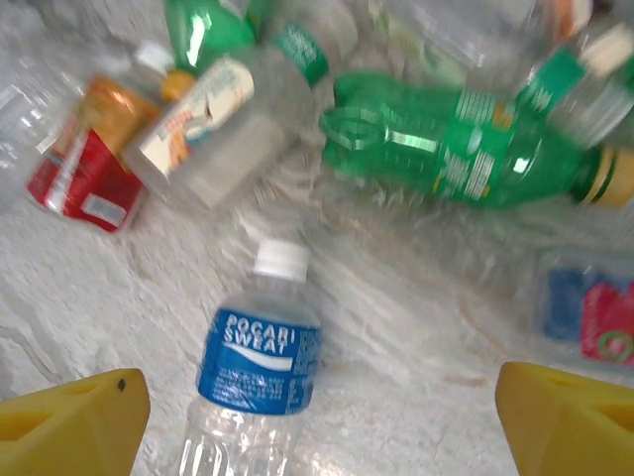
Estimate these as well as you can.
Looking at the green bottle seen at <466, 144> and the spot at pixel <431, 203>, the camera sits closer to the green bottle seen at <466, 144>.
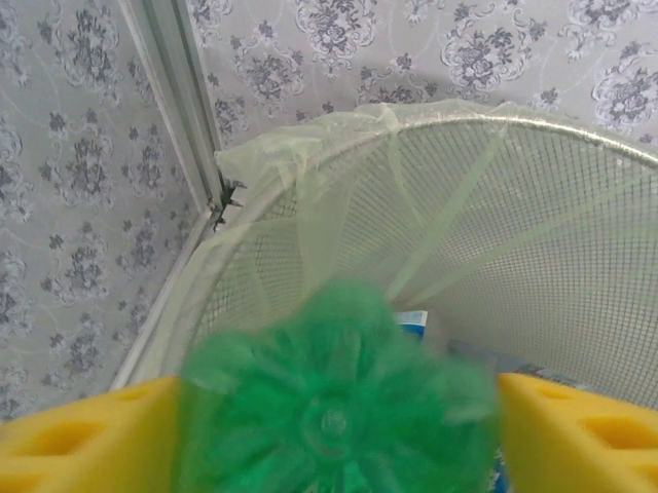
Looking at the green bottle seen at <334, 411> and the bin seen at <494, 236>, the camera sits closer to the green bottle.
